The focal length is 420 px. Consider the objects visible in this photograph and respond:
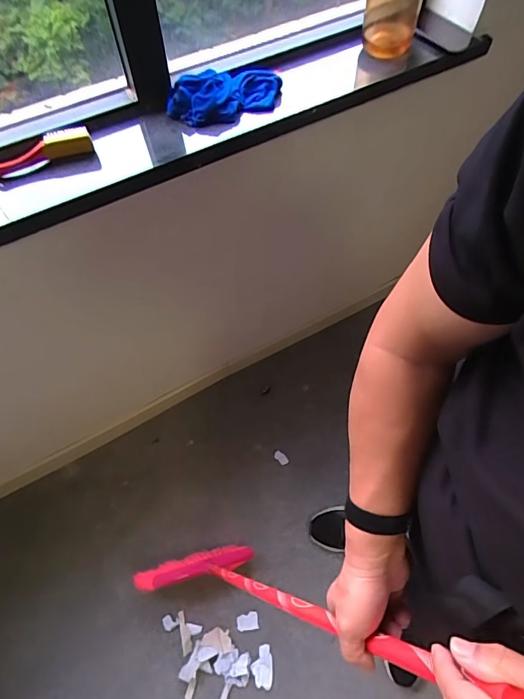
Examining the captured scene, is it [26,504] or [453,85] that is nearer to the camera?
[453,85]

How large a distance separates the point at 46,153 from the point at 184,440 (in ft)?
3.16

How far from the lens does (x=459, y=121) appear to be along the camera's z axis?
3.388 ft

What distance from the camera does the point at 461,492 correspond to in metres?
0.34

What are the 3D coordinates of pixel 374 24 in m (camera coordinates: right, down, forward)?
(0.220, -0.634, 0.826)

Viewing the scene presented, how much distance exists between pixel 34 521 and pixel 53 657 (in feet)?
1.20

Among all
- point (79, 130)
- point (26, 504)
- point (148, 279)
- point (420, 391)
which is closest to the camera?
point (420, 391)

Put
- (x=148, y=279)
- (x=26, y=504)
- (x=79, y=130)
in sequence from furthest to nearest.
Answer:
(x=26, y=504), (x=148, y=279), (x=79, y=130)

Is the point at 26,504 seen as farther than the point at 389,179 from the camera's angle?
Yes

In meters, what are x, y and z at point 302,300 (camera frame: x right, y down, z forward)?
(0.137, -0.168, 1.453)

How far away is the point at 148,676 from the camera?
3.625ft

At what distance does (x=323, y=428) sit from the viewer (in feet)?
4.67

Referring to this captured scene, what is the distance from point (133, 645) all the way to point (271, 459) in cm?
62.5

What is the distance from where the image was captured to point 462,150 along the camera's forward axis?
1.14 m

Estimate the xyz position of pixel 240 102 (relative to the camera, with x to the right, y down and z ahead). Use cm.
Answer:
(-3.6, -41.1, 70.5)

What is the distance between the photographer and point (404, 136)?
989 millimetres

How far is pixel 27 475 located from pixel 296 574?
0.87 meters

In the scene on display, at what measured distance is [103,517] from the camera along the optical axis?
129.9cm

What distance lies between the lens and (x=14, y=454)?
4.139 ft

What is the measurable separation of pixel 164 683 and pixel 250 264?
3.723 ft

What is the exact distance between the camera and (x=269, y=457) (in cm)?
138.1

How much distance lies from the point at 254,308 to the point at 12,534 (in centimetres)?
101.0

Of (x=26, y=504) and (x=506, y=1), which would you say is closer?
(x=506, y=1)
